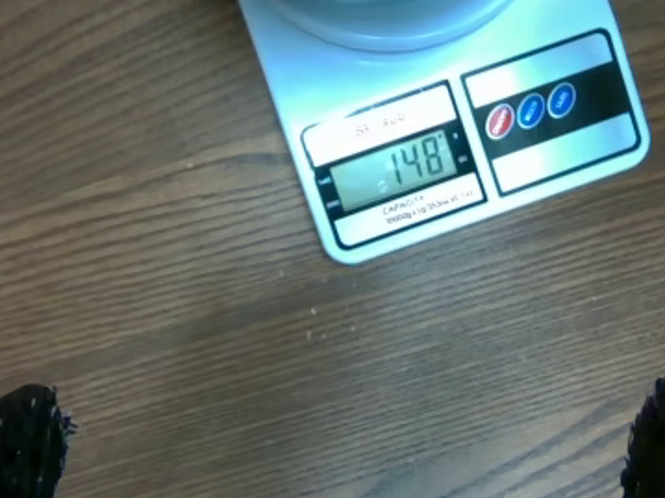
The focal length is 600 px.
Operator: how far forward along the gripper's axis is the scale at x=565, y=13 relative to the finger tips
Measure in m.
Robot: About 0.201 m.
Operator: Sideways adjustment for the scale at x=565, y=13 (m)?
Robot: 0.090 m right.
